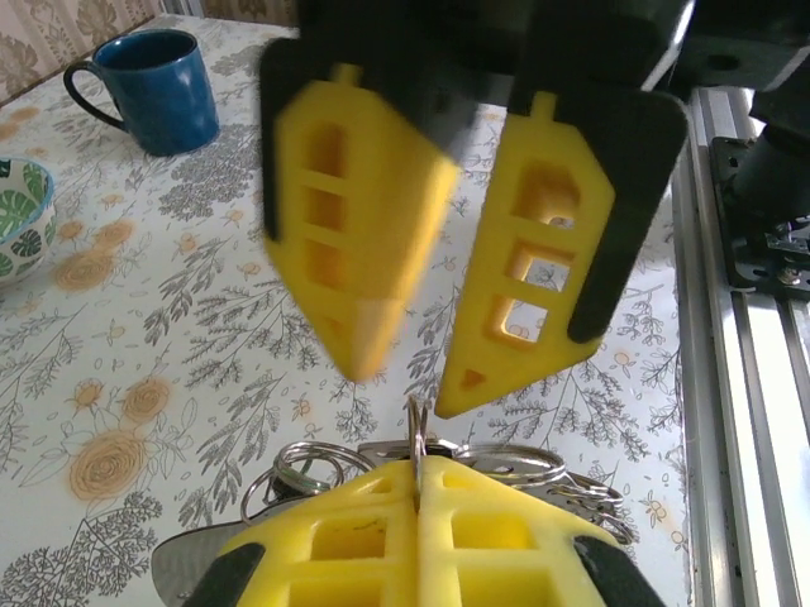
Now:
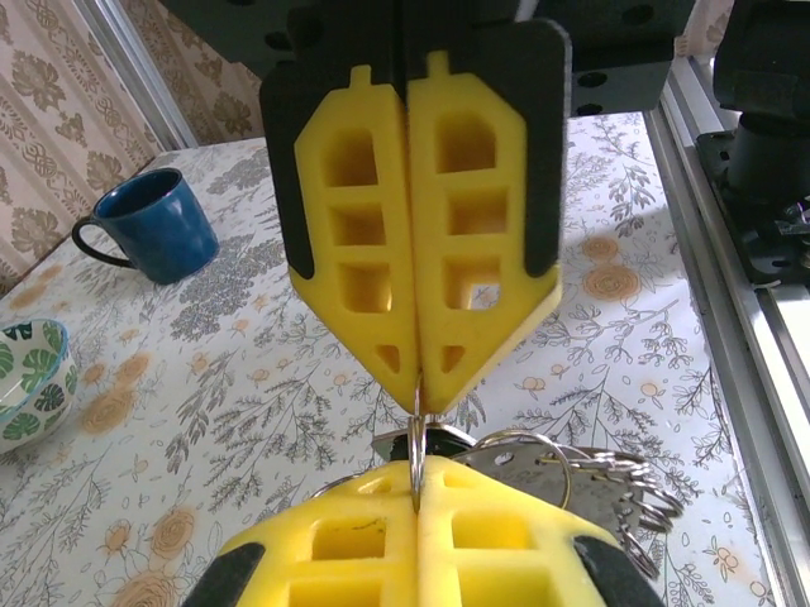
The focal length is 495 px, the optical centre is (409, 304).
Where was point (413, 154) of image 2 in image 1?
moved
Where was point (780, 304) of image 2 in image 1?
[750, 309]
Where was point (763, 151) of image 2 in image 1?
[775, 166]
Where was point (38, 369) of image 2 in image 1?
[10, 213]
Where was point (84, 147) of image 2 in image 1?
out of view
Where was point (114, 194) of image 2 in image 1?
[118, 43]
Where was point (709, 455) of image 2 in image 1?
[661, 425]
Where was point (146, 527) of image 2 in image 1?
[118, 390]
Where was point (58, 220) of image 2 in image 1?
[38, 58]
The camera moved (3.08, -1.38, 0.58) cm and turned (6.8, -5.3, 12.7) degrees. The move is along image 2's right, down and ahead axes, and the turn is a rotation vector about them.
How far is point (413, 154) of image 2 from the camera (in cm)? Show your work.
In image 1: it moved, so can't triangulate
Estimated depth ≈ 8.5 cm
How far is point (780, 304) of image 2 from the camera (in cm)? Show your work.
In image 1: (750, 309)
Lens distortion: small
With the camera's turn undone = (750, 309) rotated by (-6.8, 5.3, -12.7) degrees = (820, 284)
Disparity in x = 820 - 780 = 40 px
Pixels from centre = 820 - 409 = 411 px
Depth = (focal length · move right - pixels from centre · move ahead) / disparity = (495 · 3.08 - 411 · 0.58) / 40 = (1524.6 - 238.38) / 40 = 1286.22 / 40 = 32.2 cm
